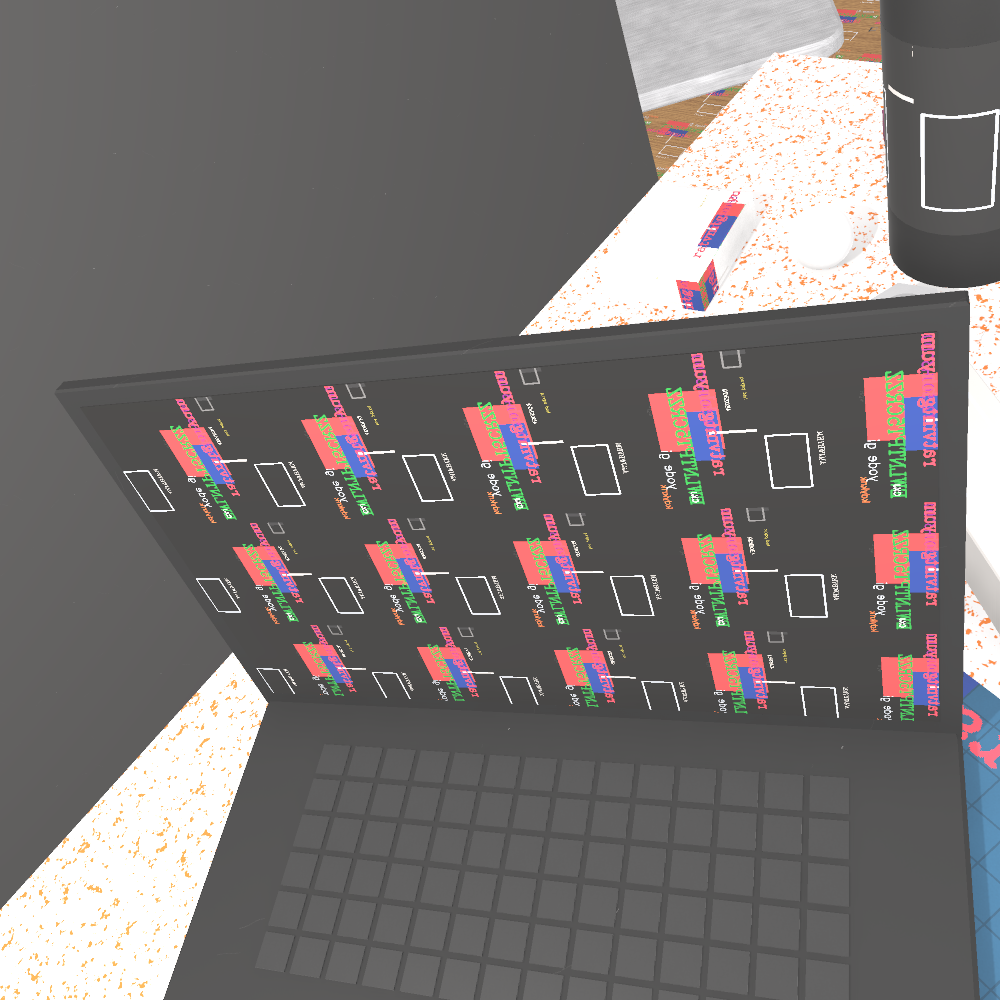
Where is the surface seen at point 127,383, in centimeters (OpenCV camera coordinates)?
(-15.4, -4.8, 41.5)

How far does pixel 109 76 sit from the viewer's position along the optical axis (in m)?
0.60

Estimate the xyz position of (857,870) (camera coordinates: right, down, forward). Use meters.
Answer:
(0.147, 0.152, 0.413)

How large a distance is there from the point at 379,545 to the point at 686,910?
0.666 feet

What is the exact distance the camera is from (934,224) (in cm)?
57.2

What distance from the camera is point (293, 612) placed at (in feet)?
1.63

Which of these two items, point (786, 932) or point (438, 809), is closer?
point (786, 932)

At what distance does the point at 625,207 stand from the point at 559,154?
124 mm

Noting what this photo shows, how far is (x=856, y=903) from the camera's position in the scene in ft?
1.33

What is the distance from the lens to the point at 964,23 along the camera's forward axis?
476 millimetres

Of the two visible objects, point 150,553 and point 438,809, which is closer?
point 438,809

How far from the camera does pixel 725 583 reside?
40.4 centimetres

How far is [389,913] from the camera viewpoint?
0.47 metres

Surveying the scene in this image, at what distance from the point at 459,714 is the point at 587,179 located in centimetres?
60.6

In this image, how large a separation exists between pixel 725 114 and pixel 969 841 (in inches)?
22.52

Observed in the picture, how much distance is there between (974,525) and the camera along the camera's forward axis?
1.497 ft

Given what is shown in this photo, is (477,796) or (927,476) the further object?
(477,796)

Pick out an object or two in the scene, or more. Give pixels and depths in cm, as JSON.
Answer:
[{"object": "laptop", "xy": [581, 657], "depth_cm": 46.2}]
